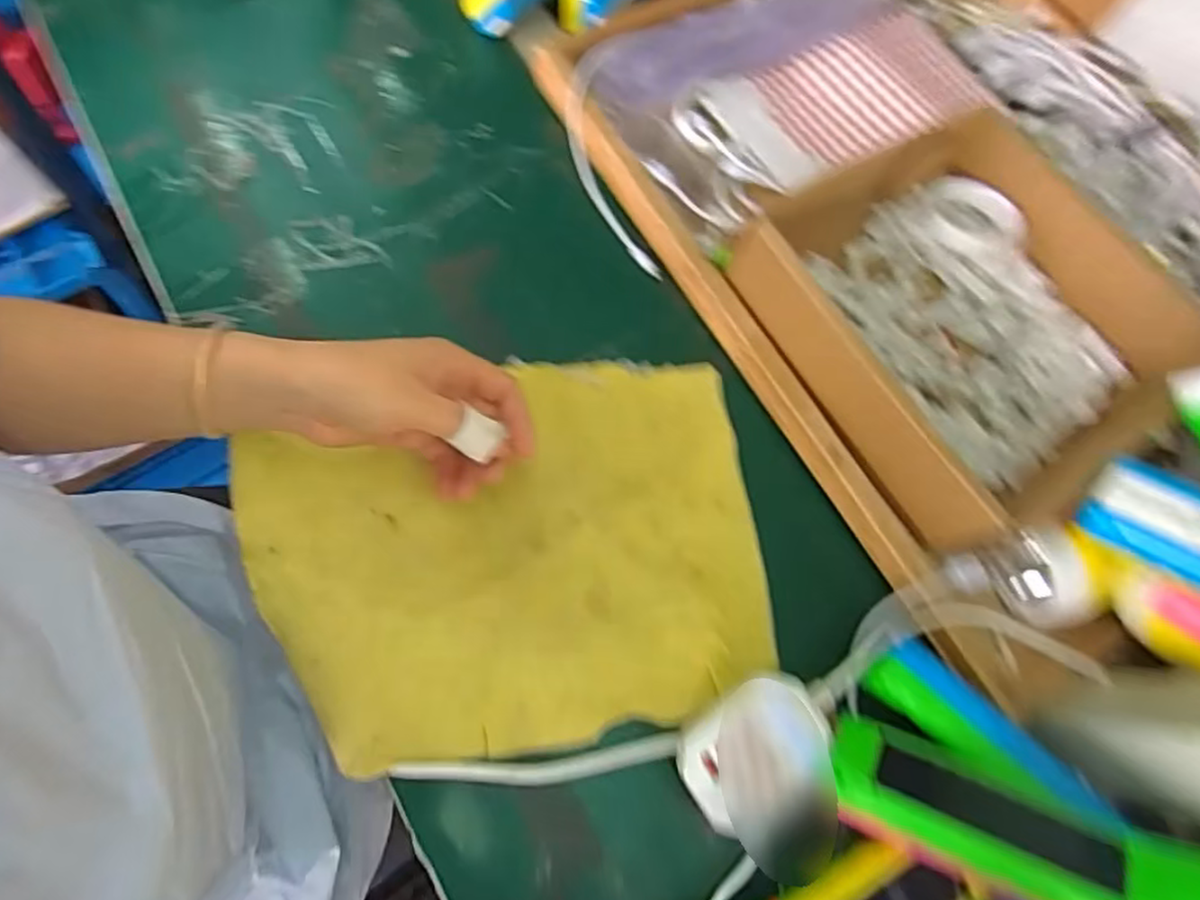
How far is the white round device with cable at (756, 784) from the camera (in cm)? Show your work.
Endpoints: (722, 697), (823, 838)
True size: about 8.7 cm
Apparent size = sqrt((823 - 722)^2 + (838 - 697)^2) = 173 px
Focal length: about 690 px
Distance from the camera = focal length * true size / apparent size = 690 * 8.7 / 173 = 34.7 cm
